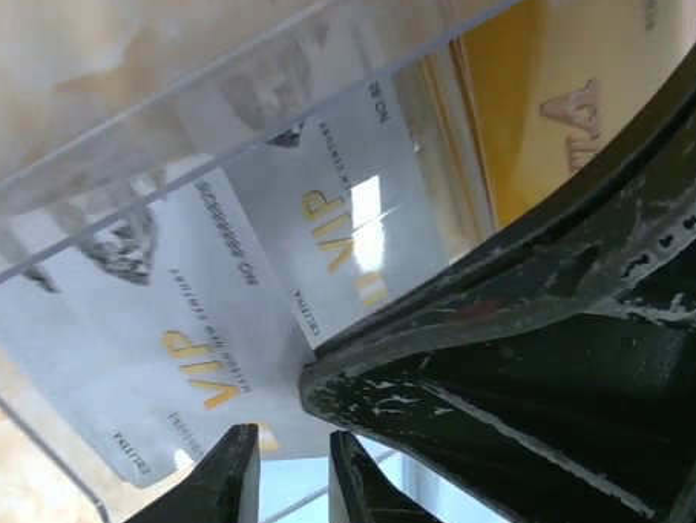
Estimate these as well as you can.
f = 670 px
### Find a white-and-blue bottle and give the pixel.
I can't tell, because I don't see any white-and-blue bottle.

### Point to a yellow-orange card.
column 548, row 85

